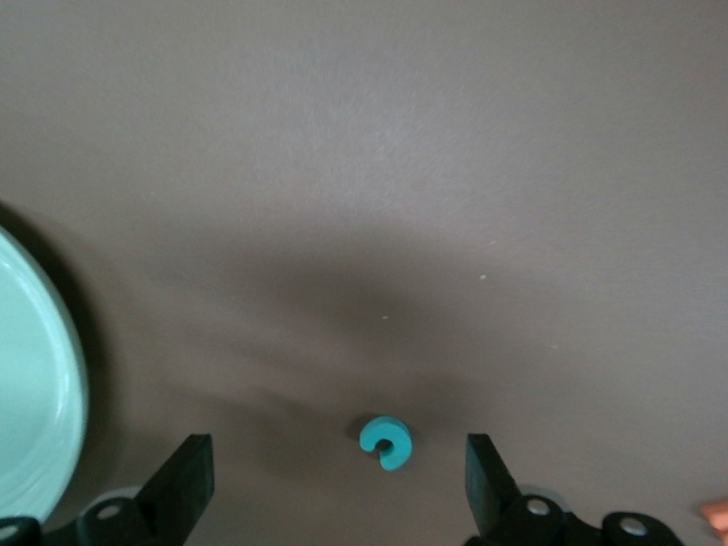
(1) Is the gripper more to the left than the green plate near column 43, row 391 is? Write 1 for yes and 0 for no.
Solution: 0
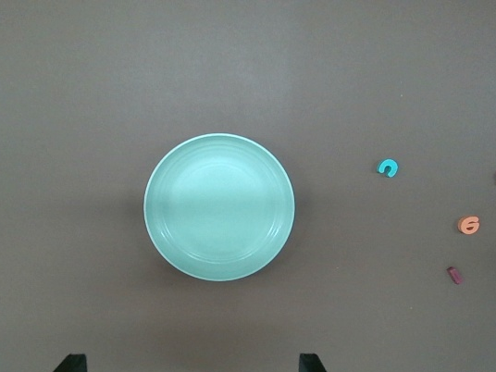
(2) Is the gripper more to the left than the green plate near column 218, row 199 is? Write 1 for yes and 0 for no.
Solution: 1
